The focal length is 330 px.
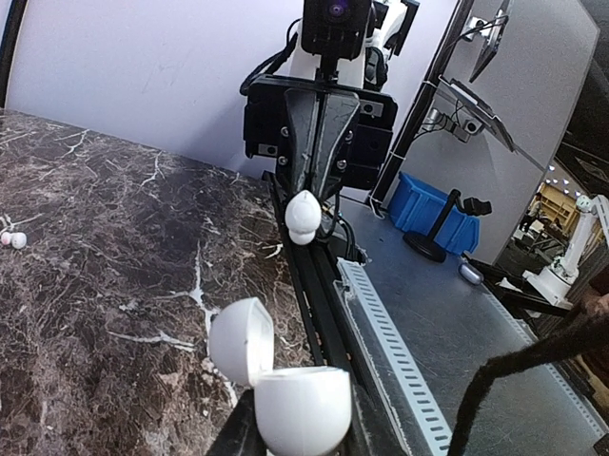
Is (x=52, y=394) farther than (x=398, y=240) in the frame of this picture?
No

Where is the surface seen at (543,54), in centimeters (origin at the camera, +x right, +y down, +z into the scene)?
(96.8, -68.5, 89.1)

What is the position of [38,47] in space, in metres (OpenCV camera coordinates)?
(-0.603, -0.425, 0.512)

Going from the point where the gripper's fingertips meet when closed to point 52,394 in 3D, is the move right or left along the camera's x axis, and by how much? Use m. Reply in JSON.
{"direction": "left", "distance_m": 0.159}

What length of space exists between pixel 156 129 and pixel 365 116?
604 mm

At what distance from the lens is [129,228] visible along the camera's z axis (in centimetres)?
34.6

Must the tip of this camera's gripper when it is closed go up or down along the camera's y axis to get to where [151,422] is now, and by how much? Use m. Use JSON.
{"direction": "down", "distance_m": 0.070}

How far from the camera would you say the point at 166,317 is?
0.850ft

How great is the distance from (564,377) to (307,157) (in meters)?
0.63

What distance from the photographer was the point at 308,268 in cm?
43.0

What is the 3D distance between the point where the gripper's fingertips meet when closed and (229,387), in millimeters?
156

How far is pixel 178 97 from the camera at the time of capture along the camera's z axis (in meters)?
0.65

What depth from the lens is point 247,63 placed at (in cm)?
63.8

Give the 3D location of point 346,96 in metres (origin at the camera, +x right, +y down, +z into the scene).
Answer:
(0.030, -0.081, 0.185)

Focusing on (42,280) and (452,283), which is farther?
(452,283)

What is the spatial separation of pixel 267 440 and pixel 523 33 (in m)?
1.38

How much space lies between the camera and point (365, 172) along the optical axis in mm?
222

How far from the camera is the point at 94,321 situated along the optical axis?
218 mm

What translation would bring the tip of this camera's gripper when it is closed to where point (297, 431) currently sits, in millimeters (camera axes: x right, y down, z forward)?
(-2, -9, -29)

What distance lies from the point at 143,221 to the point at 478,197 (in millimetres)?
1168

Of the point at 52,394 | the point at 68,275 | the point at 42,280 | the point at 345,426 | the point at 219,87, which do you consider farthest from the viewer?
the point at 219,87

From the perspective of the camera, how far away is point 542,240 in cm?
463.3

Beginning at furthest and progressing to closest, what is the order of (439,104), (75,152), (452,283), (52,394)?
1. (439,104)
2. (452,283)
3. (75,152)
4. (52,394)

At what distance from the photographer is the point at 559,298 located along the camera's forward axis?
2.314 feet

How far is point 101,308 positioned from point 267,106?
0.675ft

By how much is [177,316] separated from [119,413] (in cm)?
11.0
